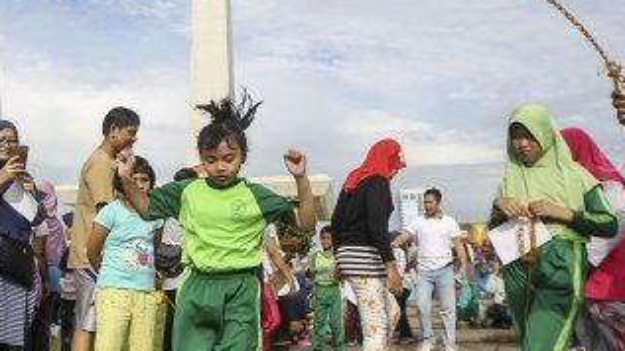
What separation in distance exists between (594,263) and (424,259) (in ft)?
14.1

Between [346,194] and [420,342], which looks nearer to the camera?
[346,194]

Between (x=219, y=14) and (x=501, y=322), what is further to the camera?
(x=219, y=14)

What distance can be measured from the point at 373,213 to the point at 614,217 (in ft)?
7.03

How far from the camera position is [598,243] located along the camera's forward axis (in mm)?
4732

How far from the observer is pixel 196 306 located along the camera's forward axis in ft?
10.3

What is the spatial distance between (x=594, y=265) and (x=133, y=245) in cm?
304

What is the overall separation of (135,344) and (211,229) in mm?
1373

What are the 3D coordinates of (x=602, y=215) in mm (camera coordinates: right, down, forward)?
(1449, 202, 3640)

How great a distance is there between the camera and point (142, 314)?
4.23 m

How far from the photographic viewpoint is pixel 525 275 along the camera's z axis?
12.0 feet

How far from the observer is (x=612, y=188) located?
4.43 metres

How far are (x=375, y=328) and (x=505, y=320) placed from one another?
979 cm

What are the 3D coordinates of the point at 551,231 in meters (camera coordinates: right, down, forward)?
(1.19, 0.28, 3.60)

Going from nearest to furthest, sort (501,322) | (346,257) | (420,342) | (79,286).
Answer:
1. (79,286)
2. (346,257)
3. (420,342)
4. (501,322)

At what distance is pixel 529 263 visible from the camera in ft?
11.8

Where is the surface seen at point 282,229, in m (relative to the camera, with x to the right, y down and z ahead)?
(-0.42, 0.72, 9.08)

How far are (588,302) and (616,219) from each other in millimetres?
1319

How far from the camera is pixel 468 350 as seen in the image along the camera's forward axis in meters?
9.73

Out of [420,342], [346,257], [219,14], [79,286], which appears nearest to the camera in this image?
[79,286]

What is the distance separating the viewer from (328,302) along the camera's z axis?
8.63 meters

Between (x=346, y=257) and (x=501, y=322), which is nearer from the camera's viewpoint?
(x=346, y=257)

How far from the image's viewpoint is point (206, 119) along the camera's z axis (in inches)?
721
